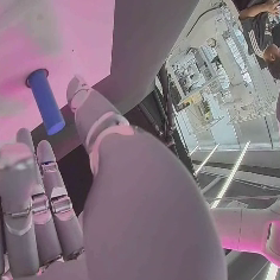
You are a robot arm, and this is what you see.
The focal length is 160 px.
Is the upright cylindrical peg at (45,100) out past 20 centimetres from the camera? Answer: no
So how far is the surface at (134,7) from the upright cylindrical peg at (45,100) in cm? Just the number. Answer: 10.7
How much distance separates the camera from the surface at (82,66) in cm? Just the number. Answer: 16.0
